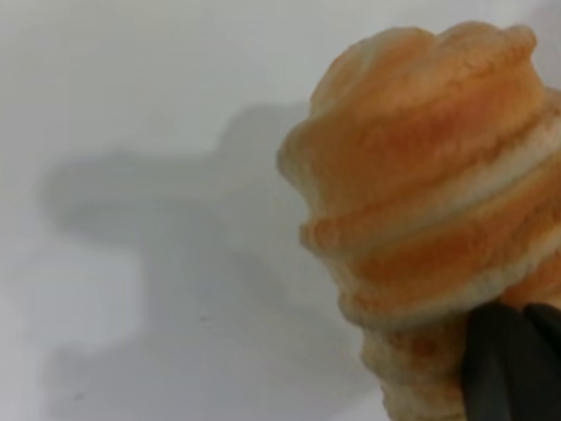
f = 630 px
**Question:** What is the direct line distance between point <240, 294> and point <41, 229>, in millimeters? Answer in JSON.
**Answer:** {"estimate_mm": 75}

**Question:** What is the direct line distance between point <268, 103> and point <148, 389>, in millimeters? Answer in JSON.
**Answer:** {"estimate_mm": 115}

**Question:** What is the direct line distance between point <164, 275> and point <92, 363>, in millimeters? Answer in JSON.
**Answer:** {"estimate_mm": 40}

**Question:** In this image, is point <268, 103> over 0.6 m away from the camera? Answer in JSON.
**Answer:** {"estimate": false}

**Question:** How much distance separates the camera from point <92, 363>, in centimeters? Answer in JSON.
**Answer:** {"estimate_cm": 22.6}

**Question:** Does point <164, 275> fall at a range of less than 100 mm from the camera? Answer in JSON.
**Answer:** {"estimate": false}

